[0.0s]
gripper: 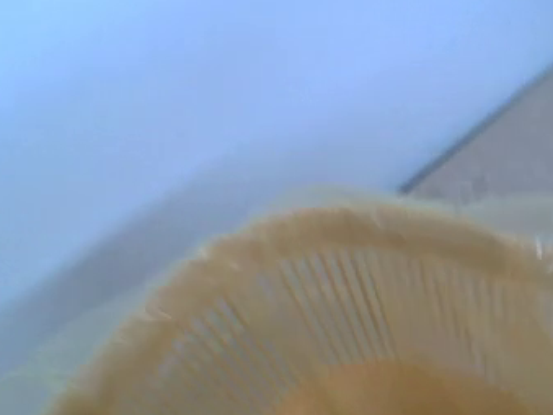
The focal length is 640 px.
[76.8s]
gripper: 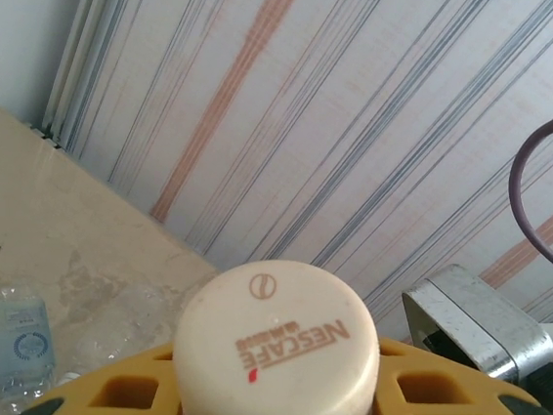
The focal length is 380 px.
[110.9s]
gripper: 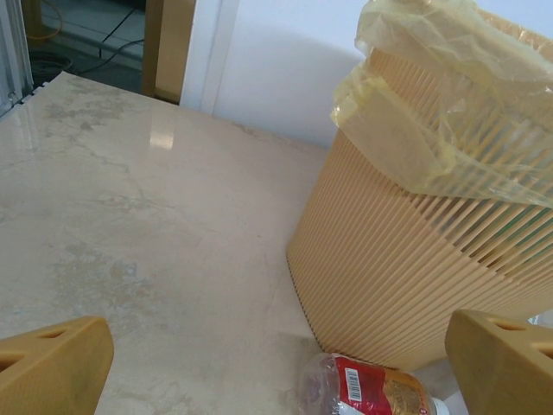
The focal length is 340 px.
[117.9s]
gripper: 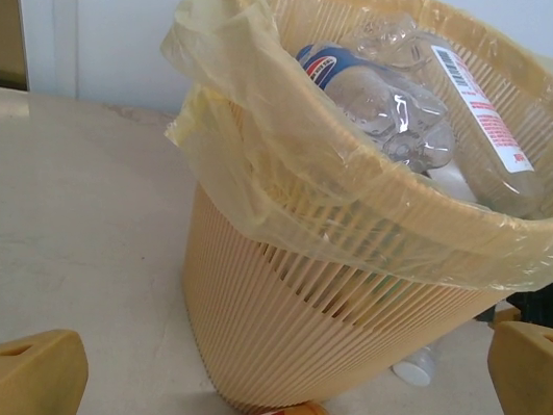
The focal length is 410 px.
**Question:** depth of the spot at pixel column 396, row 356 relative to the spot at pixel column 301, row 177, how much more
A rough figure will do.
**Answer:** About 135 mm further away.

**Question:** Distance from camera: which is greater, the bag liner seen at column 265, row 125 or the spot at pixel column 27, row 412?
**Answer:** Farther: the bag liner seen at column 265, row 125

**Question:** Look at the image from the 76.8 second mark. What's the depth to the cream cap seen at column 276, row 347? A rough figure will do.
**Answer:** The depth is 56 mm.

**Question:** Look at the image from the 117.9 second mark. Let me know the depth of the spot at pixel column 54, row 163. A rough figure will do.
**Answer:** Close to 476 mm.

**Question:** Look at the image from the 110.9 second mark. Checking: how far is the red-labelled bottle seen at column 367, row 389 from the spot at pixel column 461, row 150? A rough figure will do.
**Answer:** Straight line: 204 mm.

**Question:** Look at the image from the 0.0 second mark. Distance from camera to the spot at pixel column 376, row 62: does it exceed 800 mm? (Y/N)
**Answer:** N

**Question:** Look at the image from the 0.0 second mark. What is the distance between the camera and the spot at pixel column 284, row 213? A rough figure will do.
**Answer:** I'd estimate 252 mm.

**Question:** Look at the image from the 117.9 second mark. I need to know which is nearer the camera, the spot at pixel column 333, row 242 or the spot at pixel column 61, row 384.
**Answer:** I'd say the spot at pixel column 61, row 384.

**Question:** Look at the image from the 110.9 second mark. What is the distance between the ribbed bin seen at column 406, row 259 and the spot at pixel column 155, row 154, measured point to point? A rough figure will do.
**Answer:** Around 379 mm, point to point.

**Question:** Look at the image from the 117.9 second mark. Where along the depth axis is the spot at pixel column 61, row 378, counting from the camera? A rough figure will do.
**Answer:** The spot at pixel column 61, row 378 sits about 88 mm away.

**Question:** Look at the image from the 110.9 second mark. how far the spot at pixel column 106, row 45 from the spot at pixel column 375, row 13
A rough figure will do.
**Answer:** My estimate is 2431 mm.

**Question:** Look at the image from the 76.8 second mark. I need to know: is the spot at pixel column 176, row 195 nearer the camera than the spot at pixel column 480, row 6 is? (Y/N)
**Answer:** N

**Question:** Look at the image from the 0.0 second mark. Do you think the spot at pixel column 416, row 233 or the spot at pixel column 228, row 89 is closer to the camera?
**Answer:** Should be the spot at pixel column 416, row 233.

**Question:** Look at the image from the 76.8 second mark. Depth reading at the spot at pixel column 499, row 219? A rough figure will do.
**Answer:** The camera is 579 mm from the spot at pixel column 499, row 219.

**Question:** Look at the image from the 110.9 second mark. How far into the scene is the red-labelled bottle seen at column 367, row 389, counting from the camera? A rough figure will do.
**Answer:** Close to 273 mm.

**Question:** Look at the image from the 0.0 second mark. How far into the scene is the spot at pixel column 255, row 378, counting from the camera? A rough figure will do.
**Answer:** Its depth is about 296 mm.

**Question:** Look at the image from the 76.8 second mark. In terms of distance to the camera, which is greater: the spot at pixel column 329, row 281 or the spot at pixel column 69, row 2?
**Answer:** The more distant is the spot at pixel column 69, row 2.

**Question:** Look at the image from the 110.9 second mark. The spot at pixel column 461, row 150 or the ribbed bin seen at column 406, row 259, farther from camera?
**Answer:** The ribbed bin seen at column 406, row 259 lies farther out.

